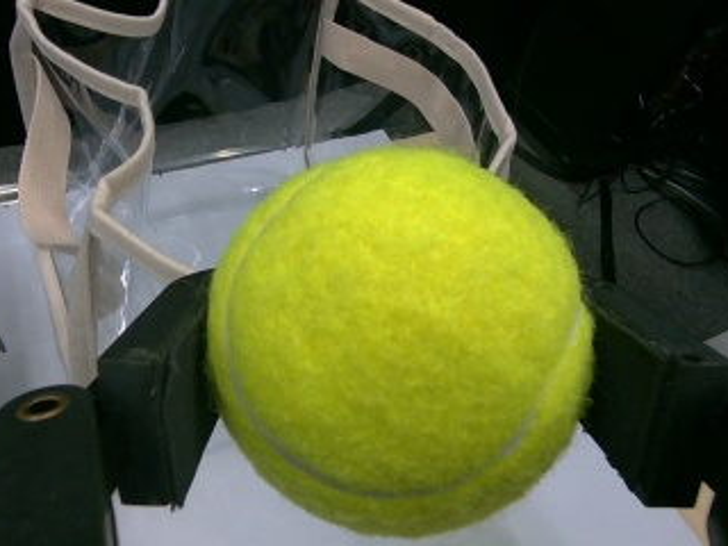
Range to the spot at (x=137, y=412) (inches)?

roughly 2.6 inches

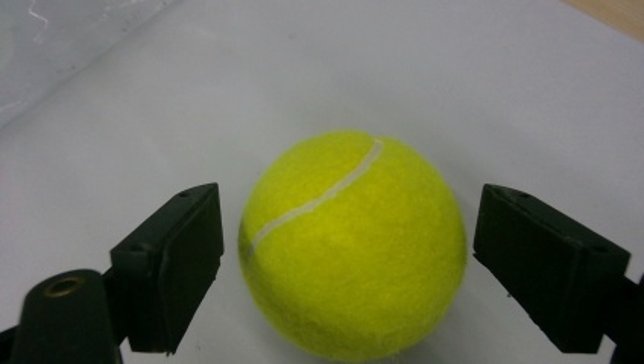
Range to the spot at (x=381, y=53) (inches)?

roughly 6.5 inches

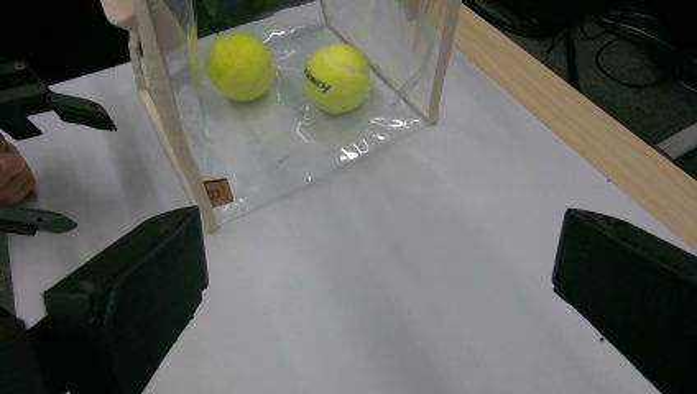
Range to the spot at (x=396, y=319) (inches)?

roughly 10.7 inches

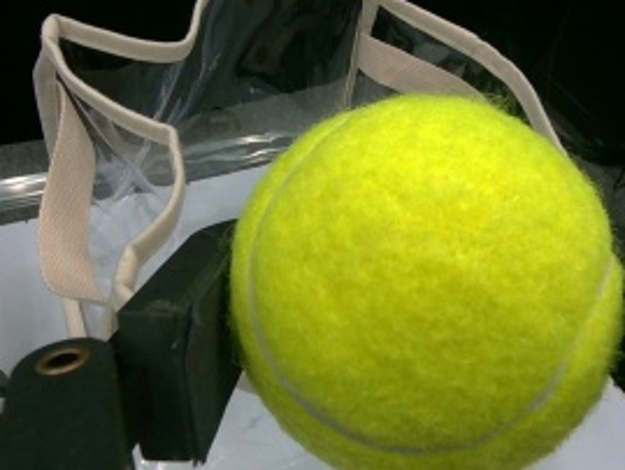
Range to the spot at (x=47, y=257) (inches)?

roughly 9.5 inches

